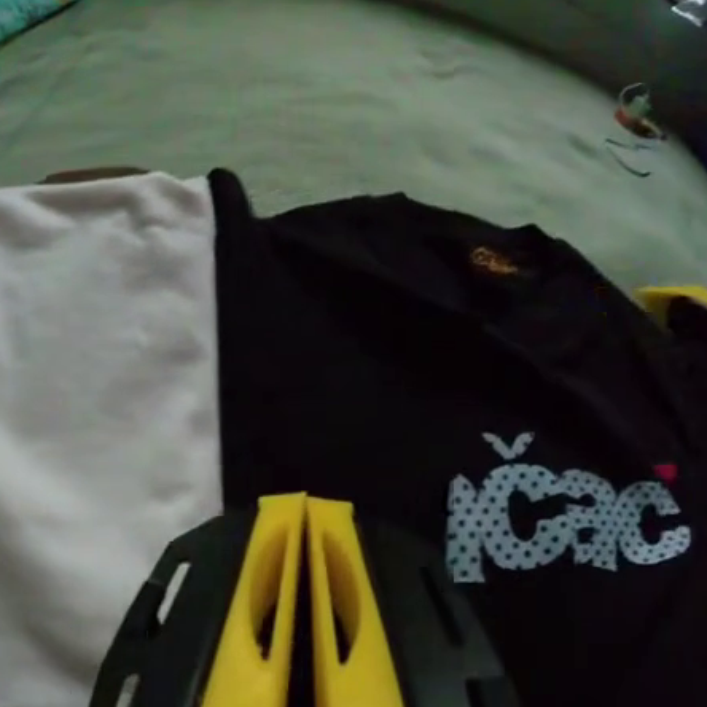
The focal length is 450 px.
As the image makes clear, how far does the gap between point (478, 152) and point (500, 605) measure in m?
0.67

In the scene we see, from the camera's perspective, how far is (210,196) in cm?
35.0

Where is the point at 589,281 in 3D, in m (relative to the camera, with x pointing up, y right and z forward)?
(0.114, 0.307, 0.568)

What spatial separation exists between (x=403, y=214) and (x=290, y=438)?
28.7cm

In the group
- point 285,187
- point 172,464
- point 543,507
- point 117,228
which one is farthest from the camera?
point 285,187

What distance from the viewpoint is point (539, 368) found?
0.42 m

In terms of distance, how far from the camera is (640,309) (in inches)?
23.50

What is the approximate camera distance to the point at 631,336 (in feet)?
1.83

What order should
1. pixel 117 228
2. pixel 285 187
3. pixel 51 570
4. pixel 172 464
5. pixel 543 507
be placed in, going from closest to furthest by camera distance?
1. pixel 51 570
2. pixel 172 464
3. pixel 117 228
4. pixel 543 507
5. pixel 285 187

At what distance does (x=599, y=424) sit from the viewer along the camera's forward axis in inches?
17.11

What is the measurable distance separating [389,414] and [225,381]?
0.14m

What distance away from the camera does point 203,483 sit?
249 millimetres

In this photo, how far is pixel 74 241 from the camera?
287mm

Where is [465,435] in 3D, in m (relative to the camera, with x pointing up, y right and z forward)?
(-0.068, 0.100, 0.388)

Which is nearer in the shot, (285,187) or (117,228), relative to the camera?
(117,228)

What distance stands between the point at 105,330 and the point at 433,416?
0.872 ft

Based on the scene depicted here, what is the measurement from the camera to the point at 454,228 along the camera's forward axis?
495 millimetres

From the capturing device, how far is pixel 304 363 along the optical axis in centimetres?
36.5

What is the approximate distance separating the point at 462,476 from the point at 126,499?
265 millimetres

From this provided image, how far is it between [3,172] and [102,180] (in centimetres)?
29.3

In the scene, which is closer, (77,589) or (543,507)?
(77,589)

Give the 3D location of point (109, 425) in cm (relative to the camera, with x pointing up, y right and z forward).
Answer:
(-3.4, -14.4, 24.0)

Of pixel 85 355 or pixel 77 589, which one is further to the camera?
pixel 85 355
